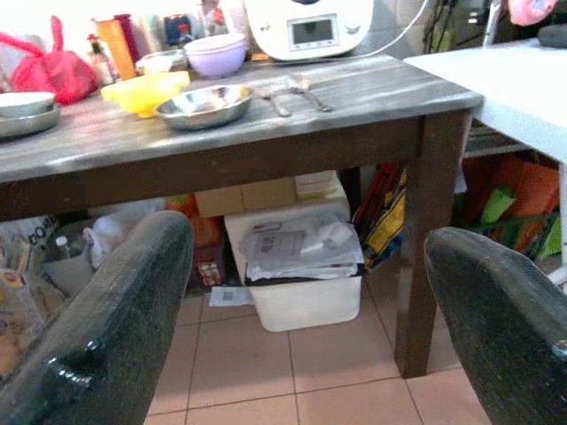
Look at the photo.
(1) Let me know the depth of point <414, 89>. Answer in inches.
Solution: Around 21.8 inches
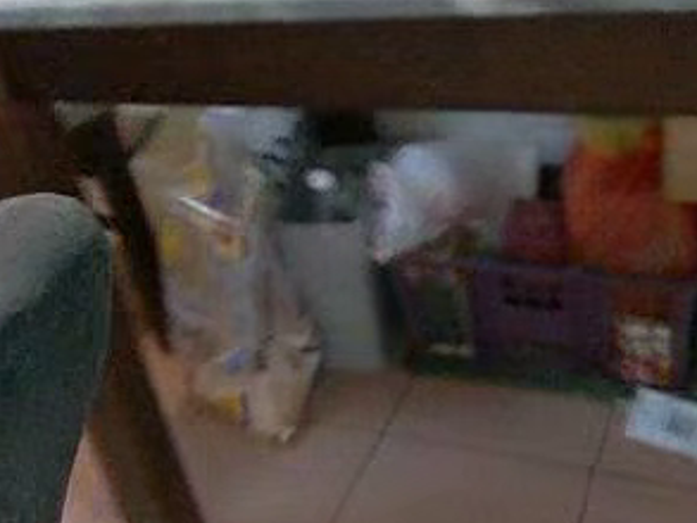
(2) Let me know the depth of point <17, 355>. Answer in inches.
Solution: Around 2.9 inches
